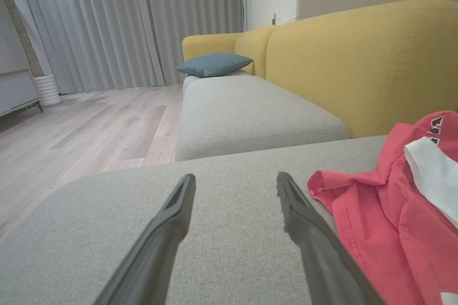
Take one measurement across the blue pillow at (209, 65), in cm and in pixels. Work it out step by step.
Real size ~ 65.6 cm
Edges: (176, 69), (253, 60)
Apparent size = sqrt((253 - 176)**2 + (69 - 60)**2) = 78 px
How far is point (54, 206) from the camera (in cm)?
33.1
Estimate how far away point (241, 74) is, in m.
1.66
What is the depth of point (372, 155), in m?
0.39
